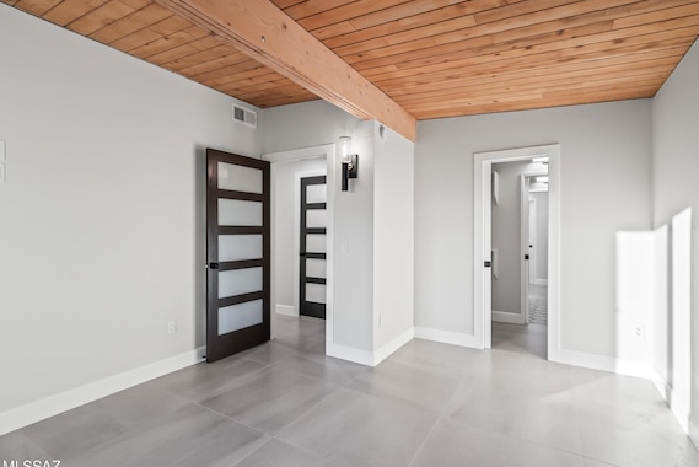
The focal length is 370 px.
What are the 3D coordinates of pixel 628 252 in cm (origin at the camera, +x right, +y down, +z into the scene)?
(264, 18, 353)

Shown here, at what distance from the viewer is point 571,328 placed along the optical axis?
375cm

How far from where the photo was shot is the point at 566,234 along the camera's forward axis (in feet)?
12.4

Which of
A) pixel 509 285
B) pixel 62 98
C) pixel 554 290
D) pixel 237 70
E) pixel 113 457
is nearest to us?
pixel 113 457

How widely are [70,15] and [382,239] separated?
297cm

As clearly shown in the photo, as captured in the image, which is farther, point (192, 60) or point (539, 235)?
point (539, 235)

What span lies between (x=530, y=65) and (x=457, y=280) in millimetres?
2322

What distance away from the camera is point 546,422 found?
8.51 feet

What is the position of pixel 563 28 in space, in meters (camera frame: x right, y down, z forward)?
(1.34, -1.28, 2.31)

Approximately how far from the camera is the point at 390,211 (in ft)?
12.8

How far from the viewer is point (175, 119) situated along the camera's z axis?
3.38m

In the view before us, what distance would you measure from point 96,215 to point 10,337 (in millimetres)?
949

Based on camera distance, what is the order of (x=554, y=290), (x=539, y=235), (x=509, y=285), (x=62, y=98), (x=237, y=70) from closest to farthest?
1. (x=62, y=98)
2. (x=237, y=70)
3. (x=554, y=290)
4. (x=509, y=285)
5. (x=539, y=235)

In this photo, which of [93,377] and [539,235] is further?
[539,235]

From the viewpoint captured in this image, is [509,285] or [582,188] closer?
[582,188]

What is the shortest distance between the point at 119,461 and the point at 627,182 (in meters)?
4.54

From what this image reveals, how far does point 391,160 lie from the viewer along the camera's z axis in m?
3.92

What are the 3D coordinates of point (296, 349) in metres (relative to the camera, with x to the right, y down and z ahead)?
(-0.58, 1.27, 4.06)

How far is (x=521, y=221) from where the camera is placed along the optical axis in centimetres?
530

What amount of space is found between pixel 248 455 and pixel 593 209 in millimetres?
3668

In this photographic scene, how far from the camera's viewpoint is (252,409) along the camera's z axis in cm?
271

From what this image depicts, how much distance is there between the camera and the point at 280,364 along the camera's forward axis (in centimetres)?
361

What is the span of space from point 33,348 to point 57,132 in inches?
58.9
